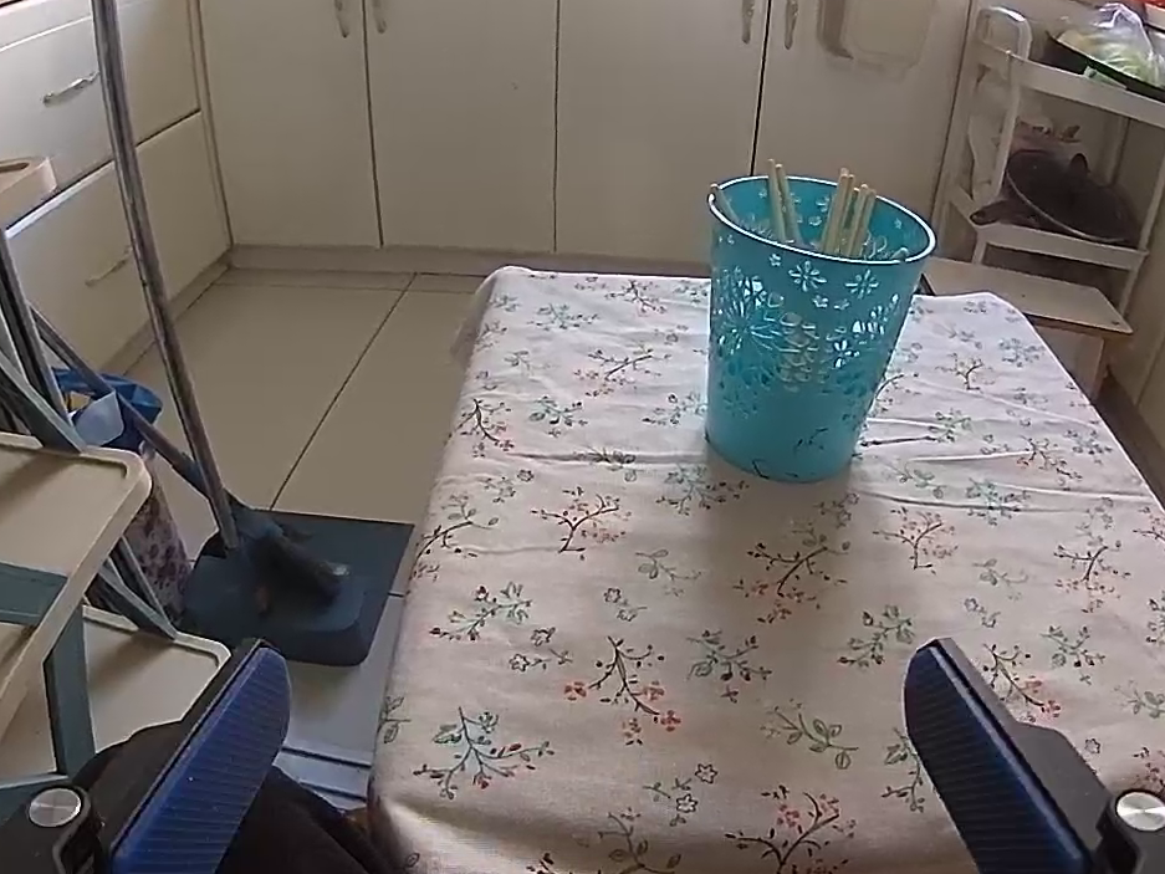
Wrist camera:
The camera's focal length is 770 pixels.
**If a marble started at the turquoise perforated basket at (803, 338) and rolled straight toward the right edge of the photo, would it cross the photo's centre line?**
no

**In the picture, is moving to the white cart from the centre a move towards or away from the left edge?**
away from

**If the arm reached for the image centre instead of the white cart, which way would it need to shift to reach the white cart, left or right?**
right

